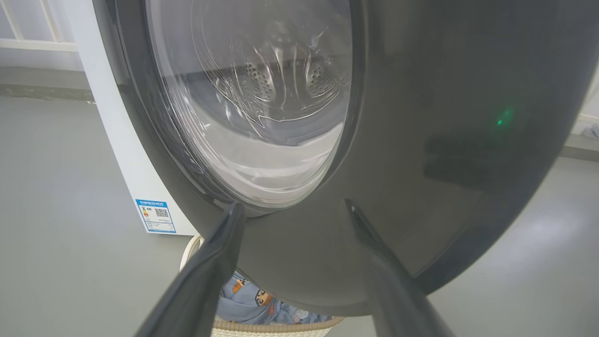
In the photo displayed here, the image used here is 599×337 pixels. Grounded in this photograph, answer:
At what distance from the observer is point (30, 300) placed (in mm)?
437

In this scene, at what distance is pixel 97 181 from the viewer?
710 millimetres

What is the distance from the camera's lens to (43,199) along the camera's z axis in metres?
0.630

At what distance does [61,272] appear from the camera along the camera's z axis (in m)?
0.491

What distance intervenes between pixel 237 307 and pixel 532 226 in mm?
978

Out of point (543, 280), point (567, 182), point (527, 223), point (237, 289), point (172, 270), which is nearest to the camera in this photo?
point (237, 289)

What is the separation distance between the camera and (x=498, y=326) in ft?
1.693

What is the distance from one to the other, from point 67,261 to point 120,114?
37.1cm

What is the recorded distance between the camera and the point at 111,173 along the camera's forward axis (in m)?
0.741

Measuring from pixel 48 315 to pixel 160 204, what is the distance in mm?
270

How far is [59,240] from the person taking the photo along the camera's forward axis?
54.5 centimetres

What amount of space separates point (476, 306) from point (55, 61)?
1.812 metres

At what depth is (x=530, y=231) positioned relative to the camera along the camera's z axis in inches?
30.79

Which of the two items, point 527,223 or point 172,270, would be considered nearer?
point 172,270

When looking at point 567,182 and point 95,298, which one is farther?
point 567,182

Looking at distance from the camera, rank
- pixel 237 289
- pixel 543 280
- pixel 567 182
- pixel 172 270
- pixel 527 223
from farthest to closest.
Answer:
pixel 567 182 > pixel 527 223 > pixel 543 280 > pixel 172 270 > pixel 237 289

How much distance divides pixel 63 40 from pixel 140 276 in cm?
111.3

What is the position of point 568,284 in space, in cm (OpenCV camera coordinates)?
(73.0, 31.4, 62.8)

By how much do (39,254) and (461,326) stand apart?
921mm

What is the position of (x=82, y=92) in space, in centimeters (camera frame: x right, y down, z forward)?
(-95.7, -33.6, 103.9)

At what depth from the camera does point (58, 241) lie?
0.543 metres

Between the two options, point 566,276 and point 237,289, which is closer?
point 237,289

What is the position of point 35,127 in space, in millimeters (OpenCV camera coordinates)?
(-1013, -159, 889)
